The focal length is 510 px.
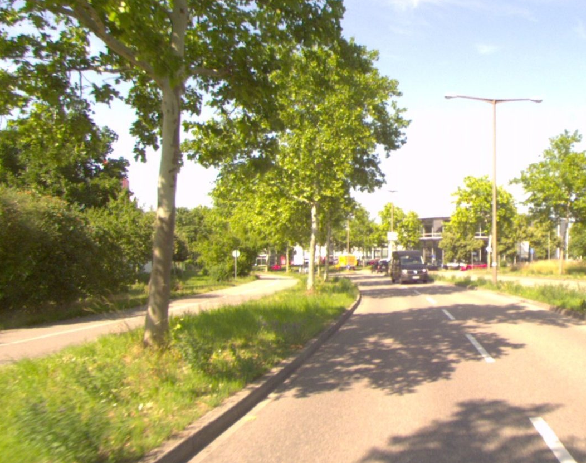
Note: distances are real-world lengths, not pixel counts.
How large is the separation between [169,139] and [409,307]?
12.1 meters

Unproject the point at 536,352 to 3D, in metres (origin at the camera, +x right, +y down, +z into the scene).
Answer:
(4.34, 2.14, 8.11)

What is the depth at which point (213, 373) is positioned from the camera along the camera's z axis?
7.60 metres

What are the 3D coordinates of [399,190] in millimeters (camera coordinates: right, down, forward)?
(13223, -4889, 59589)

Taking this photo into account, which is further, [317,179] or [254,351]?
[317,179]

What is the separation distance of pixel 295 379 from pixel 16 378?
12.3ft

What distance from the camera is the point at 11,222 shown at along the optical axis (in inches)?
587

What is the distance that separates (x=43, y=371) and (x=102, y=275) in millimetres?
12522

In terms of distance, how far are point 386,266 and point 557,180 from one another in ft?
130

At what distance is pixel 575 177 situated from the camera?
3510 cm

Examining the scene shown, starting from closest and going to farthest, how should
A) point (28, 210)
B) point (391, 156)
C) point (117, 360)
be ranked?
point (117, 360)
point (28, 210)
point (391, 156)

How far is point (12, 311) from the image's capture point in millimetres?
15930

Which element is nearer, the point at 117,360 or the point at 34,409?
the point at 34,409

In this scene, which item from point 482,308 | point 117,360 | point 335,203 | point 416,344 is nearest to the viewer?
point 117,360

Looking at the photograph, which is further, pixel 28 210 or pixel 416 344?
pixel 28 210

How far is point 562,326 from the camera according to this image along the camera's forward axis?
10823mm

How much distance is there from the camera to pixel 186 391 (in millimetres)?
6700

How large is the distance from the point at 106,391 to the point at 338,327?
25.7ft

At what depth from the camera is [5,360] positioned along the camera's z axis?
10646 mm

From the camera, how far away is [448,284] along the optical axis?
32723 mm

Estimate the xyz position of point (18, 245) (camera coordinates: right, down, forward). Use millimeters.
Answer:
(-6356, 427, 15137)

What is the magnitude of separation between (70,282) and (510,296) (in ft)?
49.0

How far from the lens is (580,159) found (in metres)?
33.7
